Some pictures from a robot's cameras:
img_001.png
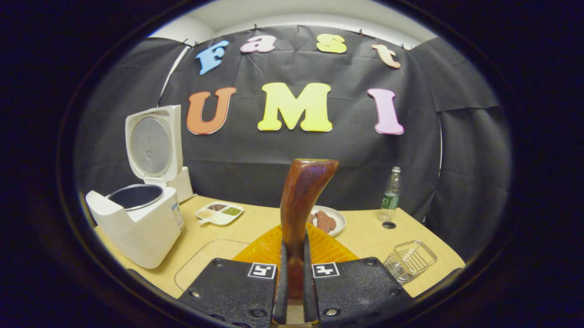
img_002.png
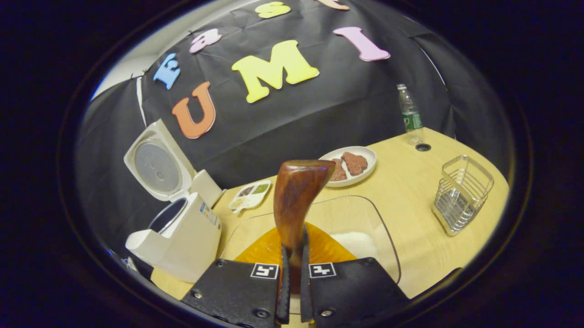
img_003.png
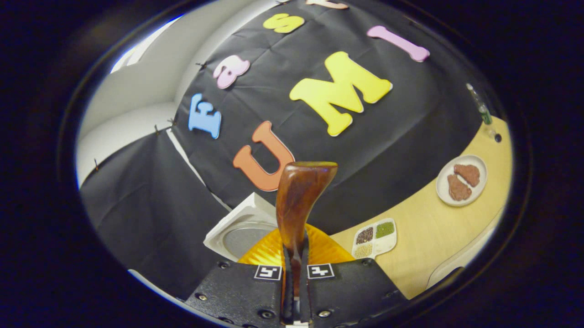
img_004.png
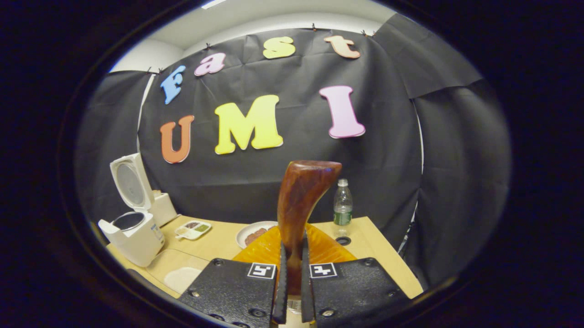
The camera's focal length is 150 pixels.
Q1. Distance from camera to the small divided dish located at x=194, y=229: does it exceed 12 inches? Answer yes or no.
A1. Yes

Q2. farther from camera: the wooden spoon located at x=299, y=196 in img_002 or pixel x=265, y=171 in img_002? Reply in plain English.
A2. Between the wooden spoon located at x=299, y=196 in img_002 and pixel x=265, y=171 in img_002, the more distant from the lens is pixel x=265, y=171 in img_002.

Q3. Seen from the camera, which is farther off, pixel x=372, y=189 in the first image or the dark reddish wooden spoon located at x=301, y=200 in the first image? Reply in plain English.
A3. Given pixel x=372, y=189 in the first image and the dark reddish wooden spoon located at x=301, y=200 in the first image, the farther one from the lens is pixel x=372, y=189 in the first image.

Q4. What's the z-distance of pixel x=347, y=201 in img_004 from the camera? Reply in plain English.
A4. The range from the camera to pixel x=347, y=201 in img_004 is 16.4 inches.

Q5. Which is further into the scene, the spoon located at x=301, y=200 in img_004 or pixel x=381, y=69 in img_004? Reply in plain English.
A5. Of the spoon located at x=301, y=200 in img_004 and pixel x=381, y=69 in img_004, the one farther from the camera is pixel x=381, y=69 in img_004.

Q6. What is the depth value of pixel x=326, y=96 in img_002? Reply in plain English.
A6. Pixel x=326, y=96 in img_002 has a depth from the camera of 21.1 inches.

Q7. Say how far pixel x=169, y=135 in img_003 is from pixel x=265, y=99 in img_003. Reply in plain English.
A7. Pixel x=265, y=99 in img_003 lies at a distance from pixel x=169, y=135 in img_003 of about 29.1 inches.

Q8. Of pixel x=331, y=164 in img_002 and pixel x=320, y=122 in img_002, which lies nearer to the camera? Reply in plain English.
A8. Of pixel x=331, y=164 in img_002 and pixel x=320, y=122 in img_002, the camera is closer to pixel x=331, y=164 in img_002.

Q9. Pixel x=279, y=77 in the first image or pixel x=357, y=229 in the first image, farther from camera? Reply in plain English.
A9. Between pixel x=279, y=77 in the first image and pixel x=357, y=229 in the first image, the object deeper in the scene is pixel x=279, y=77 in the first image.

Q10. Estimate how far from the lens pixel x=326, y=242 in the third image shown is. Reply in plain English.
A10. The estimated depth of pixel x=326, y=242 in the third image shown from the camera is 4.0 inches.

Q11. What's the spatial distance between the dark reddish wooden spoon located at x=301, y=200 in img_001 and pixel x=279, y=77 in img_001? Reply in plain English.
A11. The 3D distance between the dark reddish wooden spoon located at x=301, y=200 in img_001 and pixel x=279, y=77 in img_001 comes to 30.9 inches.

